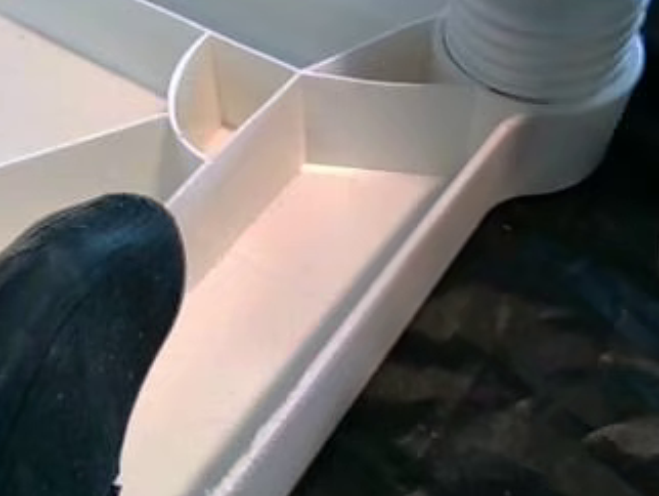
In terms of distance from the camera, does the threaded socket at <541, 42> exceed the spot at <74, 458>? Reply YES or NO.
YES
